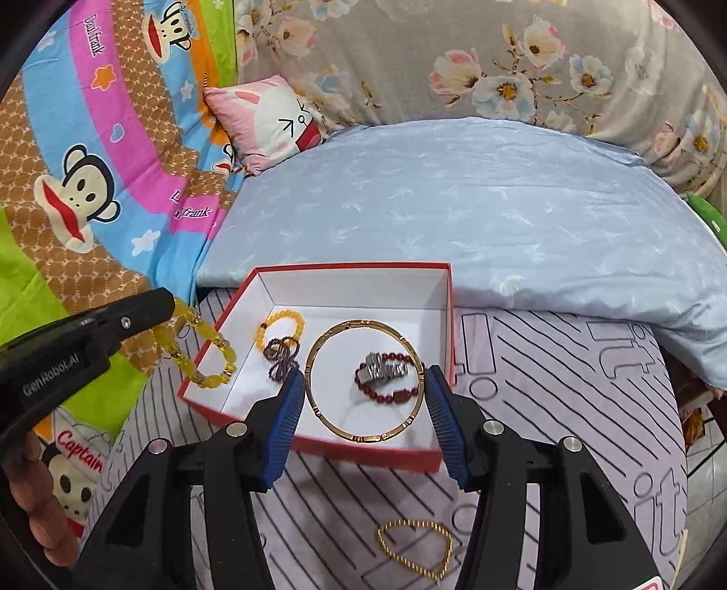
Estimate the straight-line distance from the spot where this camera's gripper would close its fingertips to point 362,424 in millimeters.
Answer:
123

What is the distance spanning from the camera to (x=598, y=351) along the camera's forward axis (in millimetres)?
223

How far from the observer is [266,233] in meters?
0.44

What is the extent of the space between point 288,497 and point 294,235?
352 millimetres

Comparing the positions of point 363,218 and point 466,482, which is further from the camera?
point 363,218

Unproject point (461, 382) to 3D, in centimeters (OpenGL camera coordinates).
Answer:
(8.9, -7.1, -24.2)

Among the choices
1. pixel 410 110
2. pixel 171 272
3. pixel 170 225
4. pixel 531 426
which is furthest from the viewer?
pixel 410 110

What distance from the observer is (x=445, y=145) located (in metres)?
0.65

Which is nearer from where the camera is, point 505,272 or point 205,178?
point 505,272

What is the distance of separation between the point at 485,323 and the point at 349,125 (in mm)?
947

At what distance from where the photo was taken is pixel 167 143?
18.07 inches

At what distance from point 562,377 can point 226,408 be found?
1.126ft

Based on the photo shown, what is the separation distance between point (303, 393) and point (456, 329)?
0.21 metres

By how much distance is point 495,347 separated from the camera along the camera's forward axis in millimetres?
260

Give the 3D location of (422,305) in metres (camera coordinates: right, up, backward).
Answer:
(0.064, 0.000, -0.310)

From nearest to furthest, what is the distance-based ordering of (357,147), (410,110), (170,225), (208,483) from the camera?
(208,483) → (170,225) → (357,147) → (410,110)

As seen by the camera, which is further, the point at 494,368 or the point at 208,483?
the point at 494,368

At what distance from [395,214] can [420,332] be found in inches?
8.05

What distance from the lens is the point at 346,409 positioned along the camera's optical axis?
24.5 centimetres

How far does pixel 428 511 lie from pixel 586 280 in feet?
0.97

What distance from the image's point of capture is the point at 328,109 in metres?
0.85

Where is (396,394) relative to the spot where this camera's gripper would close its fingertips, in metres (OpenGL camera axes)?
(0.027, -0.043, -0.114)

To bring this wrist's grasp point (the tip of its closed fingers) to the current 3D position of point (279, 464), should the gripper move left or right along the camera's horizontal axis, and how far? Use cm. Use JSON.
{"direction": "left", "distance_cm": 2.8}

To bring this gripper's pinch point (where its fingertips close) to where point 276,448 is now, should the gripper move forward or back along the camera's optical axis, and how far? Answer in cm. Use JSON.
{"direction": "back", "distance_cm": 5.2}

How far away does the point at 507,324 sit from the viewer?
0.28 metres

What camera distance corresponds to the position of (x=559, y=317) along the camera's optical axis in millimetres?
266

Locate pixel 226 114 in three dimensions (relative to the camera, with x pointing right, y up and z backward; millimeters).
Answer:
(-418, 573, -626)
